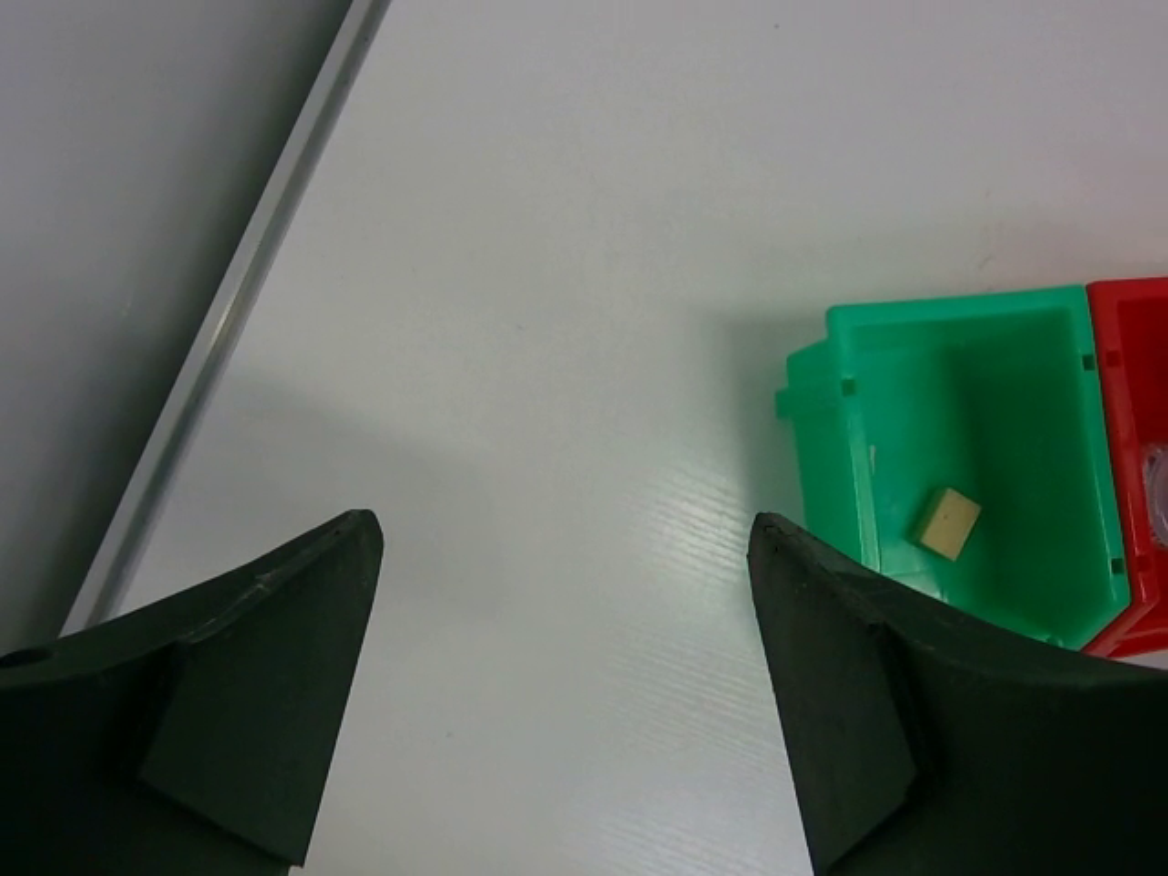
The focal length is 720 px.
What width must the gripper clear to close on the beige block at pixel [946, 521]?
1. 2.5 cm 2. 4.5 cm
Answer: 1.
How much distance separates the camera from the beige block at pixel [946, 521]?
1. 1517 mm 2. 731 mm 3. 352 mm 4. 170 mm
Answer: 3.
